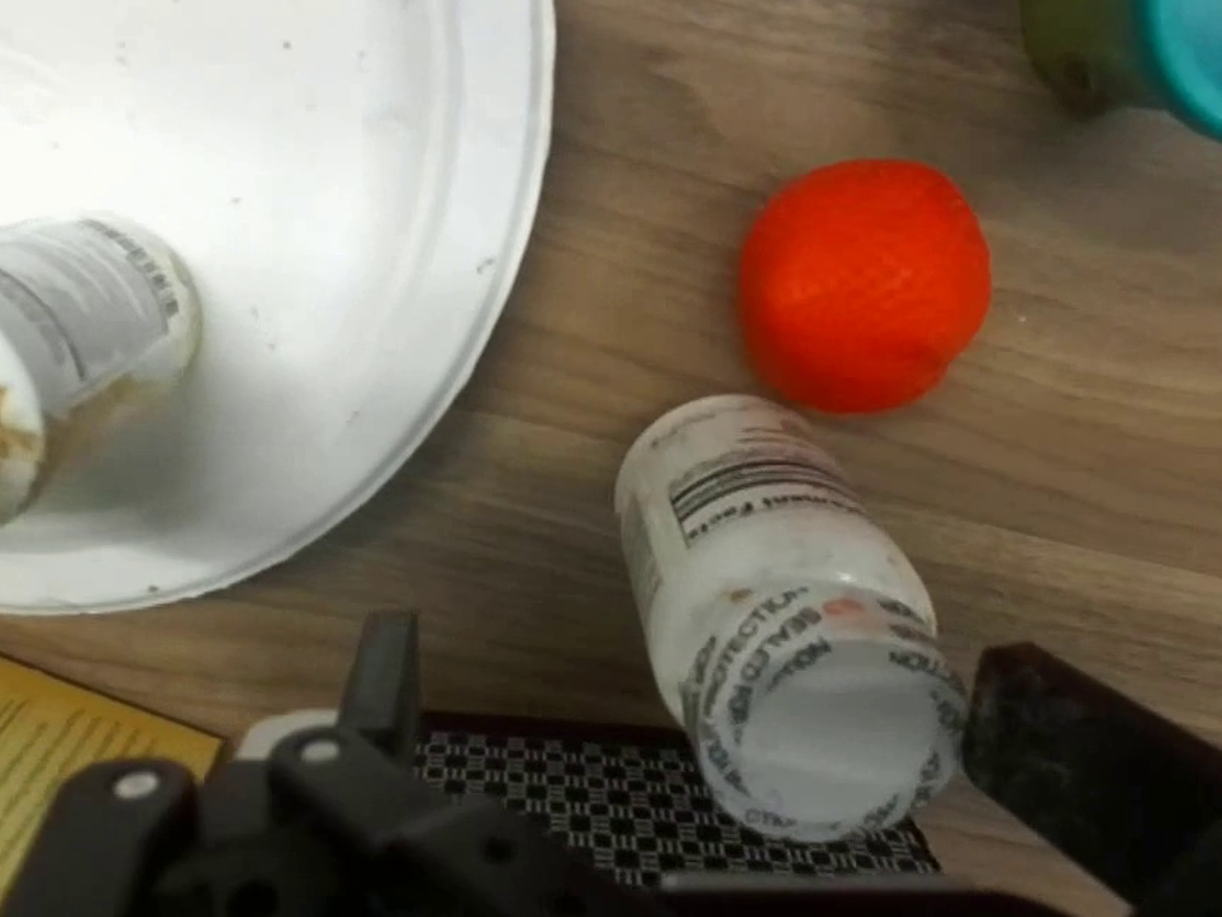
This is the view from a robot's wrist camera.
Operator: Jaw opening for the orange plushie at (862, 285)?
Robot: Around 0.043 m
Operator: Looking at this photo, what's the depth of the orange plushie at (862, 285)?
Robot: Around 0.168 m
Operator: distance camera the loose white bottle at (765, 559)
Robot: Around 0.151 m
